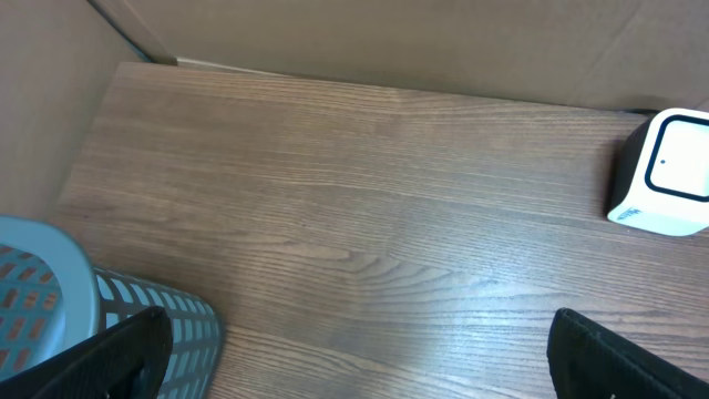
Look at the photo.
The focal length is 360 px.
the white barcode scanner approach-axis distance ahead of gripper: 28.4 centimeters
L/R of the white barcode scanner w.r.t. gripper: right
